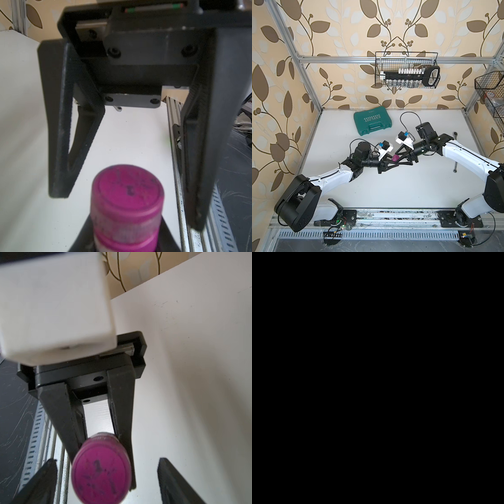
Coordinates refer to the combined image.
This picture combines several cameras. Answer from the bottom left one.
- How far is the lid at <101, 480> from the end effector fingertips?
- Roughly 0.5 inches.
